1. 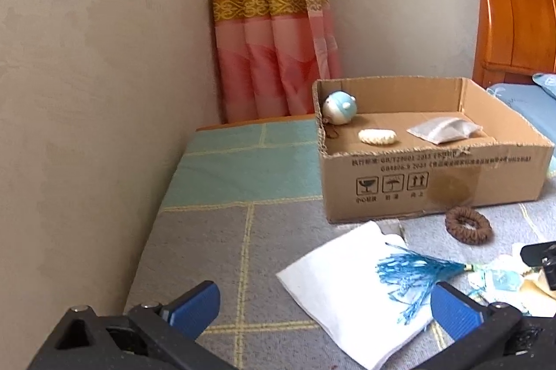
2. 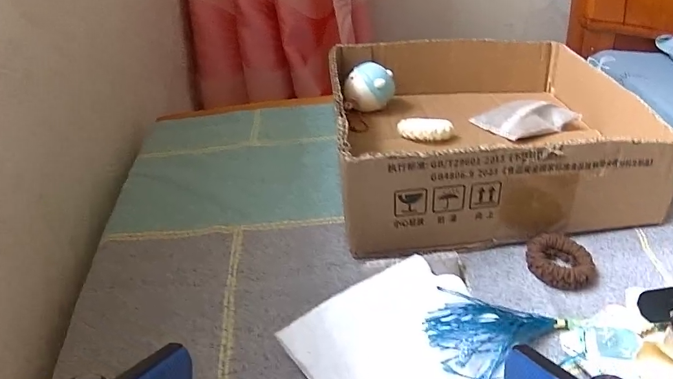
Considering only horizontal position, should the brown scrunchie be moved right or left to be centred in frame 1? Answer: Left.
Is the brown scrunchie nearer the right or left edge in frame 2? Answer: Right.
